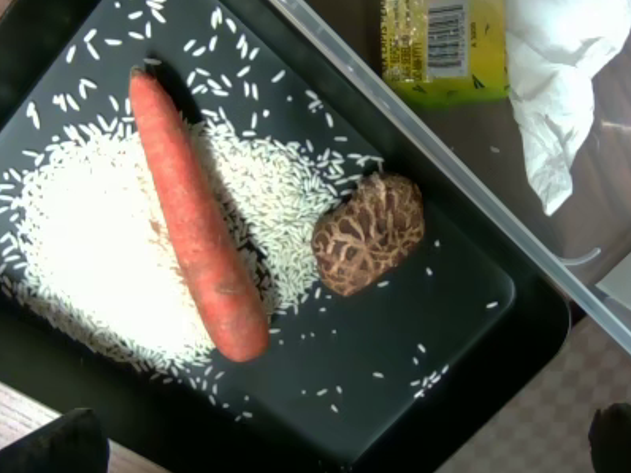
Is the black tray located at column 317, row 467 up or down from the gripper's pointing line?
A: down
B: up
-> A
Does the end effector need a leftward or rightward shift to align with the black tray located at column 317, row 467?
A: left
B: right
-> A
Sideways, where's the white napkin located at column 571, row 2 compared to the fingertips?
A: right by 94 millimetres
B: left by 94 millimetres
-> A
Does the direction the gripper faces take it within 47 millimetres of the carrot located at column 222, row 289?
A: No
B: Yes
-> A
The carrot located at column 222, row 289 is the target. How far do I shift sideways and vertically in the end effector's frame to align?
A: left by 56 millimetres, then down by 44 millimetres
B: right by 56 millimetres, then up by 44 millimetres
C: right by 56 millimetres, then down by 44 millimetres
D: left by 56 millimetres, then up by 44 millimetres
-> A
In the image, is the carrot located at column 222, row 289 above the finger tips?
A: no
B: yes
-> B
